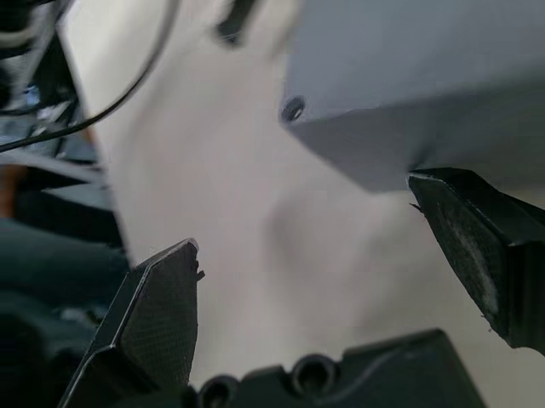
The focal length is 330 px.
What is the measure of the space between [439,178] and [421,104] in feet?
0.083

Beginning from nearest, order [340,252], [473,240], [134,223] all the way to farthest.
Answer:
1. [473,240]
2. [340,252]
3. [134,223]

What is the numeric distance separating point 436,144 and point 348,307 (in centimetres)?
5.7

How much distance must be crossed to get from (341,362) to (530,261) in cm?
4.0

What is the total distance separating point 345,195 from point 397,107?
0.192ft

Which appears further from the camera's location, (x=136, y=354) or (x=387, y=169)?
(x=387, y=169)

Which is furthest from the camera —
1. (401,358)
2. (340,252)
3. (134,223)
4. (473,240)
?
(134,223)

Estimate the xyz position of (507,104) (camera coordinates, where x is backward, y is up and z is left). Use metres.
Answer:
(-0.063, 0.019, -0.045)

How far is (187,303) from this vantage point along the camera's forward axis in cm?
9.3

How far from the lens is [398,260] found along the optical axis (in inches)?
4.17

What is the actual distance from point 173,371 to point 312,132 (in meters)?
0.064

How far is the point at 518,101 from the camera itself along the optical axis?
0.061m

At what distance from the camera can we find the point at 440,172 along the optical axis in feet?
0.287

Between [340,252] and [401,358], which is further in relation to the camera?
[340,252]

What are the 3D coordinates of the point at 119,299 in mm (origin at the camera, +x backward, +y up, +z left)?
(-73, -21, 34)

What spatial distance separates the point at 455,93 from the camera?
0.205 ft

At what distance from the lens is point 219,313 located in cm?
12.6

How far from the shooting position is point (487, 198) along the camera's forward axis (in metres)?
0.072

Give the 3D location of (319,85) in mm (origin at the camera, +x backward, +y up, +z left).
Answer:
(-78, 28, -11)

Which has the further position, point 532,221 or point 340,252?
point 340,252

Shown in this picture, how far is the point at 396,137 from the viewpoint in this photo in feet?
0.261

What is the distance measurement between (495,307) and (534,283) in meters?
0.012

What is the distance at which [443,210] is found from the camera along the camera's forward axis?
0.276 feet
